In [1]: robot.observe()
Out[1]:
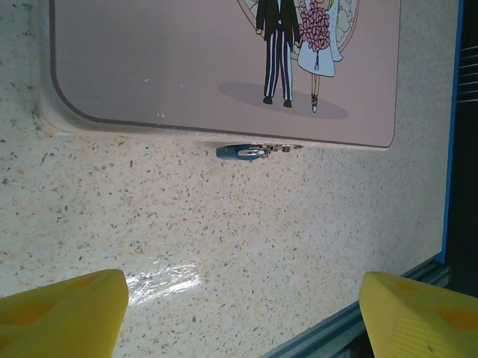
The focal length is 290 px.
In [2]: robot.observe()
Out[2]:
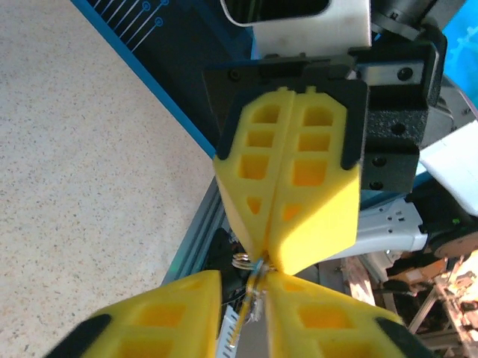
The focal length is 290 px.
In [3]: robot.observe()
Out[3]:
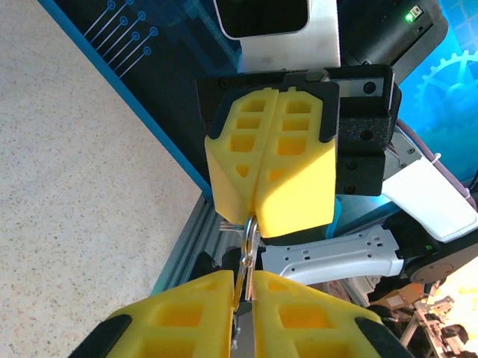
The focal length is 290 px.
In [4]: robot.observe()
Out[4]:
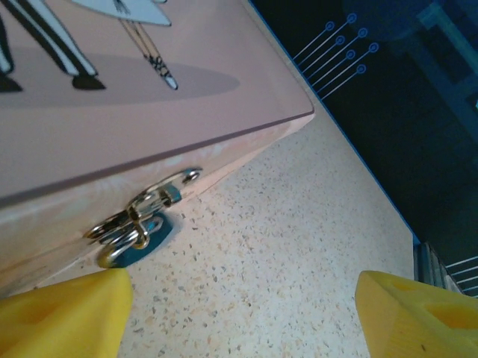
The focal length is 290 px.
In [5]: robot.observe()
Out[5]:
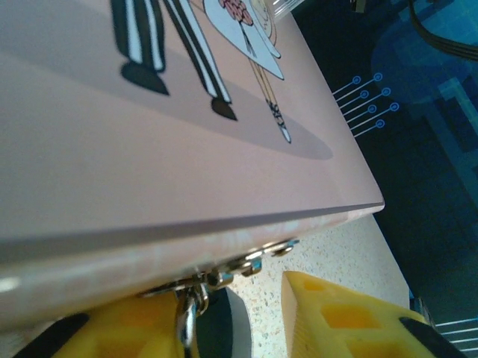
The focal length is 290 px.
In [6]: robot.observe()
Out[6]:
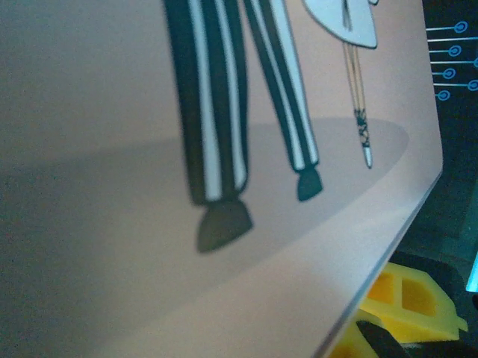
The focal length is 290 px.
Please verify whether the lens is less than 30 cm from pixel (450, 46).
No.
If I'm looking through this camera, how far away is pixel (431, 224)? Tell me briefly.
In camera coordinates, pixel (431, 224) has a depth of 55.6 cm.
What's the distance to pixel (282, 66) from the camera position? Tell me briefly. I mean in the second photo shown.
The camera sees pixel (282, 66) at a depth of 12.7 cm.
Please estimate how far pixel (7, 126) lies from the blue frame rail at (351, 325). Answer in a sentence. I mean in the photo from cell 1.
The estimated distance from the blue frame rail at (351, 325) to pixel (7, 126) is 42.8 cm.
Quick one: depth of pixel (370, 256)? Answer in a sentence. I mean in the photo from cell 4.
The estimated depth of pixel (370, 256) from the camera is 33.8 cm.
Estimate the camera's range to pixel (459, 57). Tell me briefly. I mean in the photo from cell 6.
Pixel (459, 57) is at a depth of 48.9 cm.
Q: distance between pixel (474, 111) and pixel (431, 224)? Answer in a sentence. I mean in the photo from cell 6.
The vector from pixel (474, 111) to pixel (431, 224) has a length of 21.4 cm.
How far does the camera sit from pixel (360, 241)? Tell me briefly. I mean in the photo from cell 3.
Looking through the camera, pixel (360, 241) is about 41.5 cm away.
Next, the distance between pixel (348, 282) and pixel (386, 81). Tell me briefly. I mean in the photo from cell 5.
The distance of pixel (348, 282) from pixel (386, 81) is about 48.3 cm.
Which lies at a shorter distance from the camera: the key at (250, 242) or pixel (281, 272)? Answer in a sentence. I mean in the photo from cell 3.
From the camera's viewpoint, the closer of the key at (250, 242) and pixel (281, 272) is the key at (250, 242).
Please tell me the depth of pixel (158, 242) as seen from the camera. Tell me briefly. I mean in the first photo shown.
From the lens, pixel (158, 242) is about 20.6 cm away.
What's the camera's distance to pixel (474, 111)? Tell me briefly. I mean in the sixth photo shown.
The camera is separated from pixel (474, 111) by 48.8 cm.
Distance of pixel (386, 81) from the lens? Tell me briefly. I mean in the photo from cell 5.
Looking through the camera, pixel (386, 81) is about 61.0 cm away.
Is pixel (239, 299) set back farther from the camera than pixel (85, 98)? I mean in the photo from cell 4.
Yes.
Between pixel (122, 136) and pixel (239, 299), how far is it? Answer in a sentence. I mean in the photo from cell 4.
The real-world distance between pixel (239, 299) and pixel (122, 136) is approximately 12.9 cm.
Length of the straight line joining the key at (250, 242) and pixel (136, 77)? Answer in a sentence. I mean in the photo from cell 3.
Measured point to point, the key at (250, 242) and pixel (136, 77) are 66.6 cm apart.
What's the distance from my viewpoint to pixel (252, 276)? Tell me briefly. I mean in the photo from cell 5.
The picture puts pixel (252, 276) at a depth of 17.6 cm.
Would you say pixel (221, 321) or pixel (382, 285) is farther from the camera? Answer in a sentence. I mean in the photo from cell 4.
Of pixel (221, 321) and pixel (382, 285), the more remote from the camera is pixel (221, 321).
